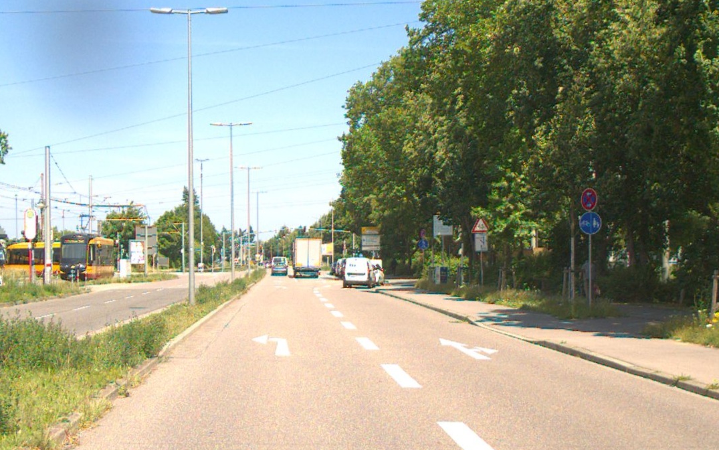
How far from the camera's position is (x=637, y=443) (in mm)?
9505

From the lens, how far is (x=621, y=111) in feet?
117

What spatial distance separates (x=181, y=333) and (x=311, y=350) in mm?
3206

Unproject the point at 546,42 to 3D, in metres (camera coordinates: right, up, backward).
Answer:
(6.93, 6.46, -40.94)

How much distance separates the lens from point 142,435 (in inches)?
371

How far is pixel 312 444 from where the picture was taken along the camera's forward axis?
902cm

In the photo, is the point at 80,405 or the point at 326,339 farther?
the point at 326,339

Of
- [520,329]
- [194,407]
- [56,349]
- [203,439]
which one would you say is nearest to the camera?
[203,439]

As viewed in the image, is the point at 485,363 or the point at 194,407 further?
the point at 485,363

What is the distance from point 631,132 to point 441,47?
2273 cm

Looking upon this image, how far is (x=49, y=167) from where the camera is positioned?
185ft

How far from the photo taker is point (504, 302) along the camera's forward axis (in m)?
38.1

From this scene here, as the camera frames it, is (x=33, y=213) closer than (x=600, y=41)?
No

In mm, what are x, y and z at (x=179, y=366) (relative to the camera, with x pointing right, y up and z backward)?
(-2626, -1966, -15579)

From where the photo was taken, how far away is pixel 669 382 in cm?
1482

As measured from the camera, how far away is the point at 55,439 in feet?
26.6

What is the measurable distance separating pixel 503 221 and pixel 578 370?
24.4m

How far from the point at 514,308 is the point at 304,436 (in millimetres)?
25884

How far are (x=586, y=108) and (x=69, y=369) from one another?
2598 cm

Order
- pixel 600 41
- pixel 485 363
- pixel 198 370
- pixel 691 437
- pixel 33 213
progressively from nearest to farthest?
1. pixel 691 437
2. pixel 198 370
3. pixel 485 363
4. pixel 600 41
5. pixel 33 213

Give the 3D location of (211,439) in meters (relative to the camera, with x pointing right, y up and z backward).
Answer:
(-1.28, -1.77, -9.23)

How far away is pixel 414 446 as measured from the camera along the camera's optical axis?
9.10 metres

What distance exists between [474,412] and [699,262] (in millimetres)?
26031
